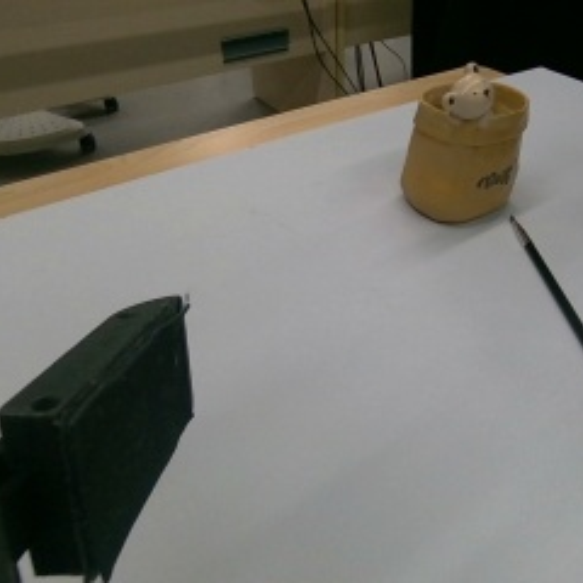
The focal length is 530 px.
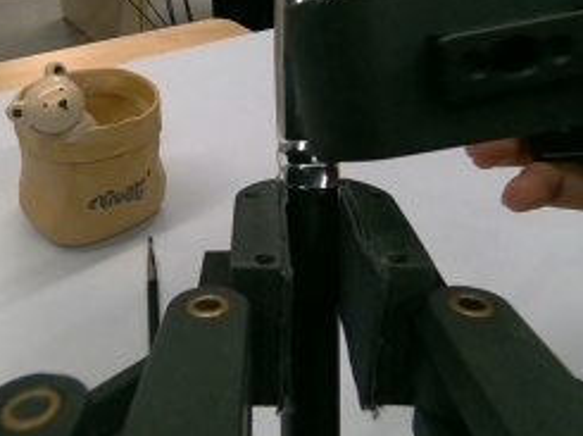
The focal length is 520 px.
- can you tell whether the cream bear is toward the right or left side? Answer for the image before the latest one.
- right
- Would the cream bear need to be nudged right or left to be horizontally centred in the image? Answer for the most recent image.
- right
